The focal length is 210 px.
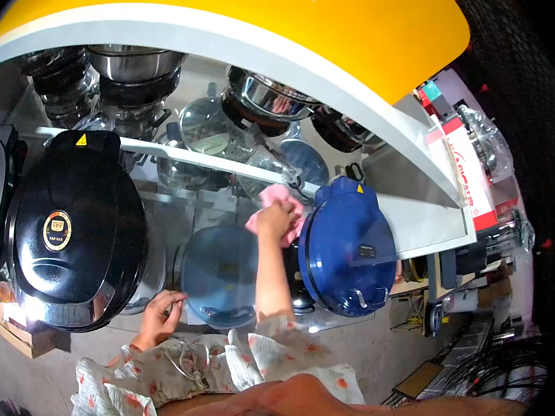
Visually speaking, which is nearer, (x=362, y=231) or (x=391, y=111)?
(x=391, y=111)

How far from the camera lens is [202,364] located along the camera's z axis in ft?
0.74

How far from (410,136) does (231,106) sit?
482 millimetres

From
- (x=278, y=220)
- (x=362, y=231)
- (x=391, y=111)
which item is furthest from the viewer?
(x=362, y=231)

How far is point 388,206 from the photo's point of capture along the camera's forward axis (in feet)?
2.41

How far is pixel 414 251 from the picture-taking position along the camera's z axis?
24.57 inches

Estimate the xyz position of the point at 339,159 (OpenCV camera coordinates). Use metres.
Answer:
(0.384, -0.302, 1.271)

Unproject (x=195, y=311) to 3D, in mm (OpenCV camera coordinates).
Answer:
(-272, 347, 617)

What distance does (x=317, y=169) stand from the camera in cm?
105.5

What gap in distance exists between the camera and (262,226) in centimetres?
46.6

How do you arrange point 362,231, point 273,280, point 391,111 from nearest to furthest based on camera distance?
point 391,111 → point 273,280 → point 362,231

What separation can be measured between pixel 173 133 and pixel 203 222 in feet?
1.49

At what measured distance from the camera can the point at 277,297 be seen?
0.39 m

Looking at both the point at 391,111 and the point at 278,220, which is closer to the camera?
the point at 391,111

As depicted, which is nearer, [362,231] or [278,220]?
[278,220]

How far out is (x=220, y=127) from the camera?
84.0 cm

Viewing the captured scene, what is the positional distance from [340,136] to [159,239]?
2.507 ft

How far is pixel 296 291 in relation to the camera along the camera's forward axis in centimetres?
120.4

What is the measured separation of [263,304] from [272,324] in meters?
0.05

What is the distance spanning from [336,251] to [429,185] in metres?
0.42

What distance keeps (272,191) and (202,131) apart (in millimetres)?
464

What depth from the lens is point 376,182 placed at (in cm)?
86.0

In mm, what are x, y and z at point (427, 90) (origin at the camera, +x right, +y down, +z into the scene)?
(2695, -2119, 2657)
